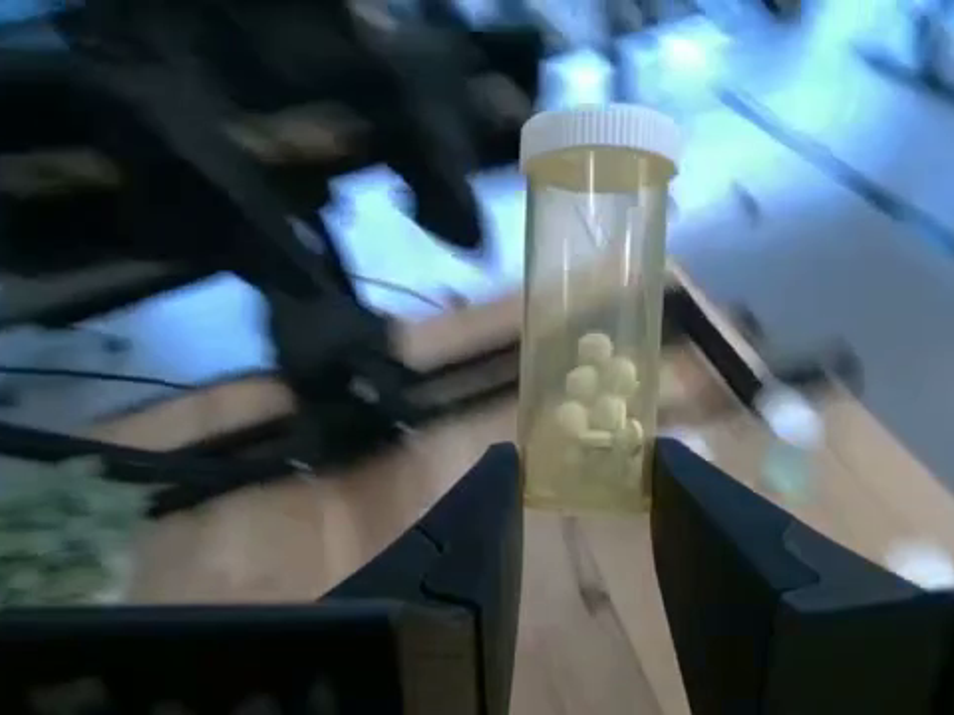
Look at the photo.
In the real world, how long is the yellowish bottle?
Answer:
0.062 meters
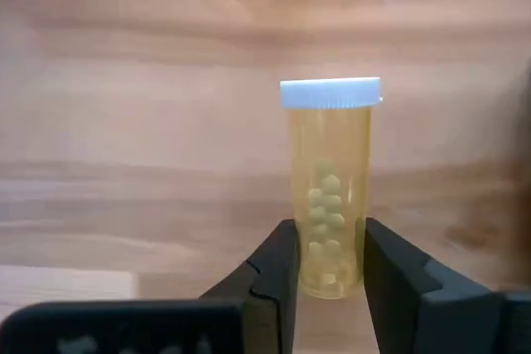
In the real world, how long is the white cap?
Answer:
0.027 meters
